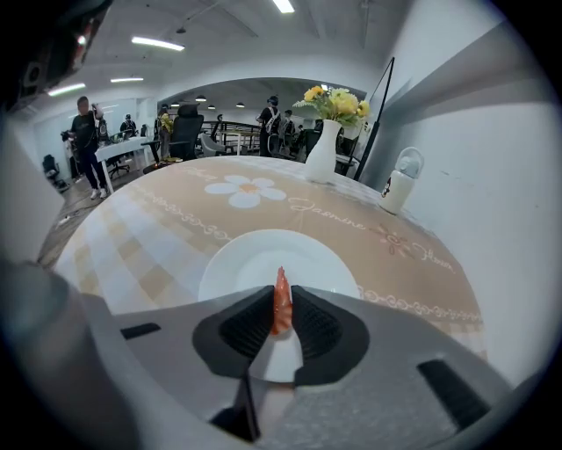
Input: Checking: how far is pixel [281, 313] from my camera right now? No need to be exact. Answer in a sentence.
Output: The z-distance from the camera to pixel [281, 313] is 10 cm.
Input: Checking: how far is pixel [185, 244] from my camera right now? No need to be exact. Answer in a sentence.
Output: The z-distance from the camera to pixel [185, 244] is 14 cm.
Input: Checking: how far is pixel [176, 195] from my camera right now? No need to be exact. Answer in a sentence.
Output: The z-distance from the camera to pixel [176, 195] is 22 cm.
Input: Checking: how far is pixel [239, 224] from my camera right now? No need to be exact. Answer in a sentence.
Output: The z-distance from the camera to pixel [239, 224] is 19 cm.
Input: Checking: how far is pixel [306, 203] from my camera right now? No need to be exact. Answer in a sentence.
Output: The z-distance from the camera to pixel [306, 203] is 29 cm.
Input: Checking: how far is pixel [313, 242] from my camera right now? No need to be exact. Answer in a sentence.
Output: The z-distance from the camera to pixel [313, 242] is 17 cm.
